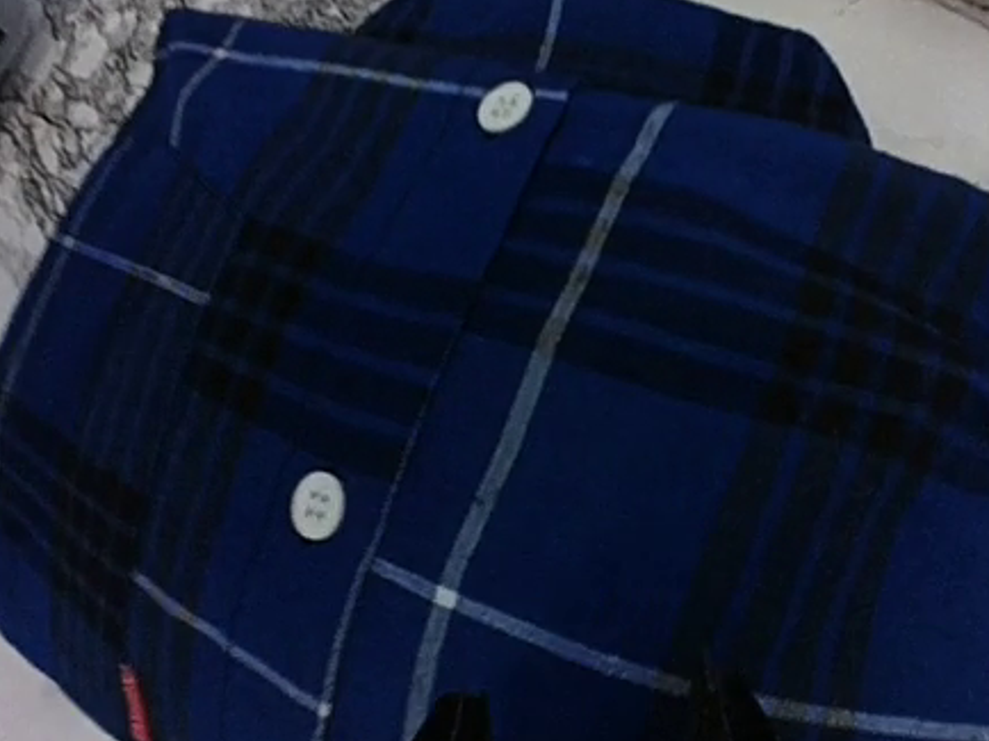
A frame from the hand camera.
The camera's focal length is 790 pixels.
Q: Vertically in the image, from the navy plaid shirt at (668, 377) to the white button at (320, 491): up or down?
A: down
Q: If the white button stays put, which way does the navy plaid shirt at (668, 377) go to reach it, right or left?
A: left
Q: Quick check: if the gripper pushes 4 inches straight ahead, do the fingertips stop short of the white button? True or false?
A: false
